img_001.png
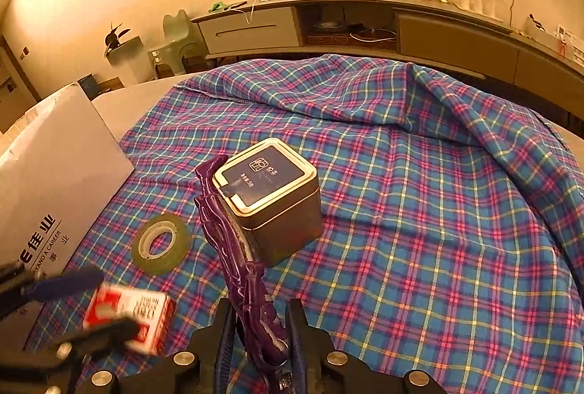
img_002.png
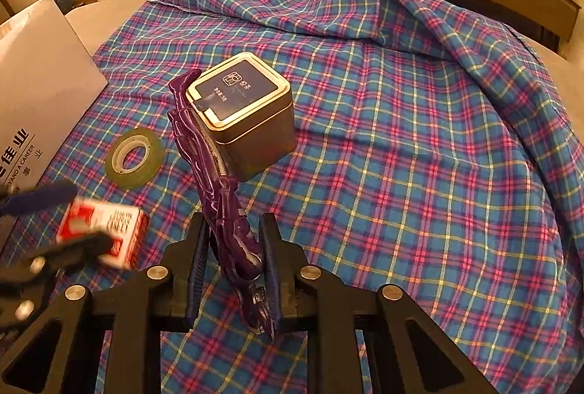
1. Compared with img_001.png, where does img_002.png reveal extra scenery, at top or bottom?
bottom
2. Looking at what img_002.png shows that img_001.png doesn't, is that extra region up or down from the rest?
down
